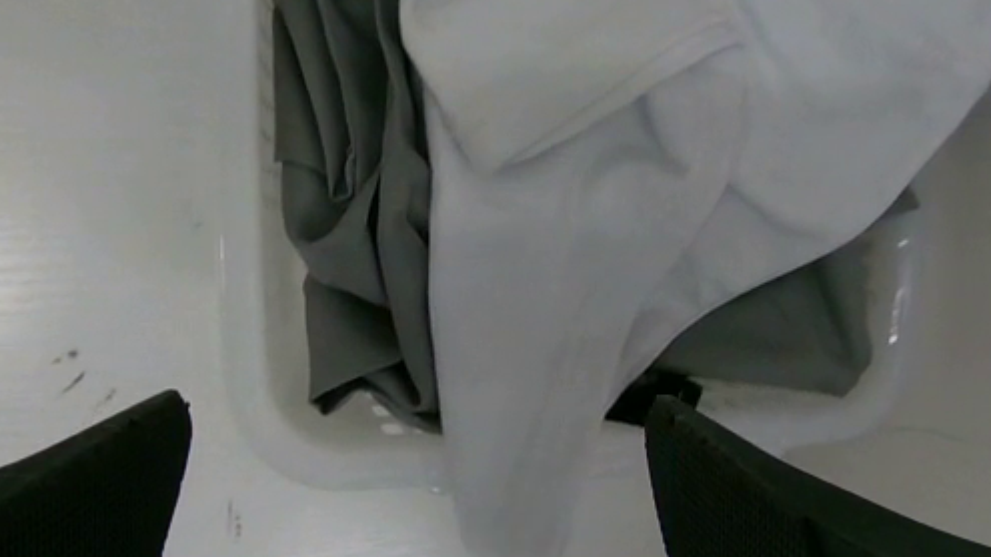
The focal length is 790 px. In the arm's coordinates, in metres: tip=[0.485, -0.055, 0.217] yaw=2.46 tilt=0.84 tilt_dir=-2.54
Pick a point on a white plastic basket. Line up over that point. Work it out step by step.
White plastic basket: at (253, 375)
Where the gripper would land: (326, 343)
Offset right in the image ~ -0.025 m
Offset up in the image ~ -0.007 m
Image right, in the arm's axes = (cos(yaw), sin(yaw)) = (cos(2.46), sin(2.46)) = (-0.777, 0.630)
Image up, in the arm's axes = (-sin(yaw), cos(yaw)) = (-0.630, -0.777)
Move = offset right * image right + offset up * image up = -0.025 * (-0.777, 0.630) + (-0.007) * (-0.630, -0.777) = (0.024, -0.010) m
New position = tip + move = (0.485, -0.055) + (0.024, -0.010) = (0.509, -0.065) m
Length of the move = sqrt(0.024**2 + (-0.010)**2) = 0.026 m
Already lined up (within 0.02 m)? 0.026 >= 0.02, so no
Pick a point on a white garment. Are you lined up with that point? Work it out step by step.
White garment: at (519, 435)
Where the gripper would land: (326, 343)
Offset right in the image ~ 0.057 m
Offset up in the image ~ -0.029 m
Image right, in the arm's axes = (cos(yaw), sin(yaw)) = (cos(2.46), sin(2.46)) = (-0.777, 0.630)
Image up, in the arm's axes = (-sin(yaw), cos(yaw)) = (-0.630, -0.777)
Move = offset right * image right + offset up * image up = 0.057 * (-0.777, 0.630) + (-0.029) * (-0.630, -0.777) = (-0.026, 0.058) m
New position = tip + move = (0.485, -0.055) + (-0.026, 0.058) = (0.459, 0.003) m
Length of the move = sqrt((-0.026)**2 + 0.058**2) = 0.064 m
Lined up (within 0.02 m)? 0.064 >= 0.02, so no
